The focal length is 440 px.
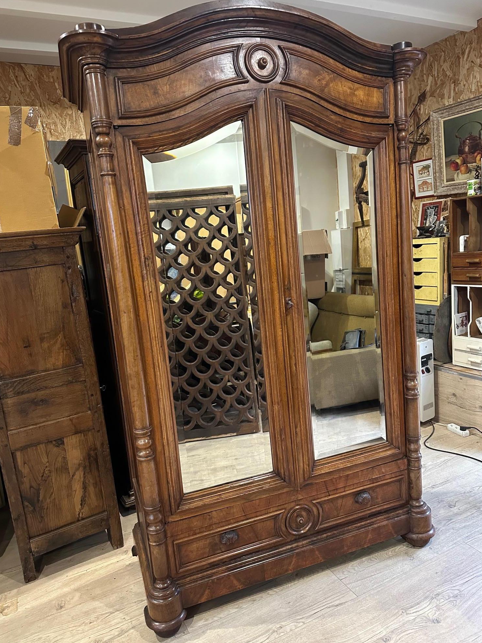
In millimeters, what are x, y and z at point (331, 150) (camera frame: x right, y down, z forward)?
(313, -593, 1536)

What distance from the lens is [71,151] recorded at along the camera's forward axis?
216 cm

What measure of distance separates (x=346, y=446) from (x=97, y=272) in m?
1.38

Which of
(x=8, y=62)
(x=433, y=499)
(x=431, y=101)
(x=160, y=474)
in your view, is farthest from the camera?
(x=431, y=101)

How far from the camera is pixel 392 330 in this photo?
1.69 metres

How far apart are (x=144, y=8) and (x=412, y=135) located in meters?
2.06

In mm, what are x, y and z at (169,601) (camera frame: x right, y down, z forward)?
(-236, 926, 1466)

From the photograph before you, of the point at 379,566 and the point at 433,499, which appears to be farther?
the point at 433,499

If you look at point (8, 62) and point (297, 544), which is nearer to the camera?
point (297, 544)

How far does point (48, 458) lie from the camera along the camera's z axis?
6.13ft

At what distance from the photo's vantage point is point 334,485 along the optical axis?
1653 millimetres

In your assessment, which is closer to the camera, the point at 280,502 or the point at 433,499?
the point at 280,502

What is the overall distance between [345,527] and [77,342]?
132 cm

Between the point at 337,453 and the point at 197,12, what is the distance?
1.52 meters

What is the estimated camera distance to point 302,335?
155 cm

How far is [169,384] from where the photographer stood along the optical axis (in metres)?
1.46

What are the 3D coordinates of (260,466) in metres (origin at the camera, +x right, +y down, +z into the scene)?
(0.07, 0.52, 1.59)

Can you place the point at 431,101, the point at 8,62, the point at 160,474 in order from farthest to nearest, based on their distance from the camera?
1. the point at 431,101
2. the point at 8,62
3. the point at 160,474

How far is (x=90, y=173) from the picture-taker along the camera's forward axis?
1.99m

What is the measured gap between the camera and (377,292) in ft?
5.48

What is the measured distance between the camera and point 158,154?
1368 millimetres

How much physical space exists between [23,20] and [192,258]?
1.81 metres

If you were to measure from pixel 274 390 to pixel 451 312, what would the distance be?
1.85 meters
